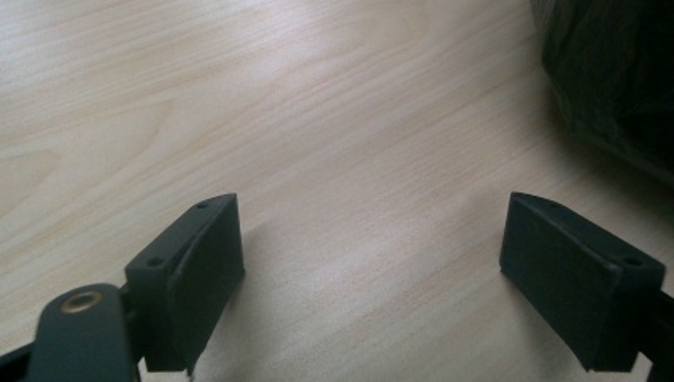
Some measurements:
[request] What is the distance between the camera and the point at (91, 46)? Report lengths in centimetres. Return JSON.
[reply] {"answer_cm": 17.3}
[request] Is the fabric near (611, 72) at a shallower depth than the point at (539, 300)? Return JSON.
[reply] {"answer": false}
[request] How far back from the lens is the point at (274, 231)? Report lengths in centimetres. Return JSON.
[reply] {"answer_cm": 13.1}
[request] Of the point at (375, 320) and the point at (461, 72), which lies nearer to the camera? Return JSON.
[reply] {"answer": "point at (375, 320)"}
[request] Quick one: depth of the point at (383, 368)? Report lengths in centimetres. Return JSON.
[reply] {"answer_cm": 11.1}
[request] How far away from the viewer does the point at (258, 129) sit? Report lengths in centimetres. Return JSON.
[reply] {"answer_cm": 15.0}
